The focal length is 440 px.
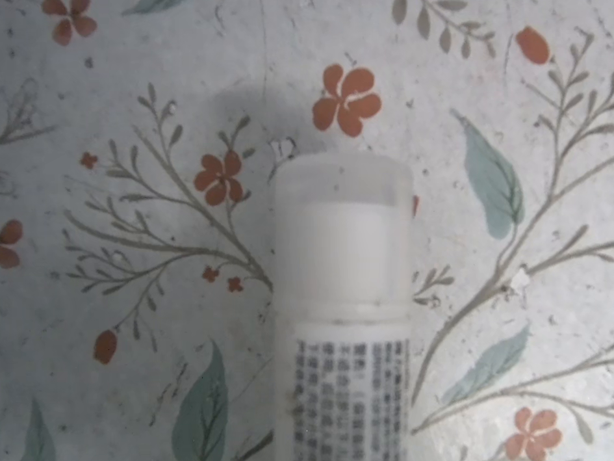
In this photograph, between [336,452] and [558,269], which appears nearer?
[336,452]

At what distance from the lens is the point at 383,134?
11.2cm

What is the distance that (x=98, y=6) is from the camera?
4.50 inches

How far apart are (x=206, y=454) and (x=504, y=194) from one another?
0.331 feet

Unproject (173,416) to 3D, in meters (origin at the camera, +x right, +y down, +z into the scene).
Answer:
(-0.035, 0.046, 0.115)

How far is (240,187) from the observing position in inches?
4.46

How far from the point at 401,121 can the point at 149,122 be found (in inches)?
2.47

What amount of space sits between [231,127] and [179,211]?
24mm

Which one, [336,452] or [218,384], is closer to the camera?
[336,452]

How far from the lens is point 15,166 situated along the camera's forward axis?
116 millimetres

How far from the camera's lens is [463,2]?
110mm

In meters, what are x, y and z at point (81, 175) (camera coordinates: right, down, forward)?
(-0.056, -0.012, 0.115)

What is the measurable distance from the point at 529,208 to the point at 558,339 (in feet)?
0.110

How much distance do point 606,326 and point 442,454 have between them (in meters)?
0.054

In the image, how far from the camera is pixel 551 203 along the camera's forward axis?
0.110m

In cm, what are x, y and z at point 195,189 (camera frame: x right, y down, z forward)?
(-2.8, -0.9, 11.4)

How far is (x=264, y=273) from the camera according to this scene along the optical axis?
0.113 metres

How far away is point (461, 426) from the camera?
0.112 m

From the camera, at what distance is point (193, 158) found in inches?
4.48

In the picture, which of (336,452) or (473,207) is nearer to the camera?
(336,452)

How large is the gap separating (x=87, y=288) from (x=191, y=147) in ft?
0.141
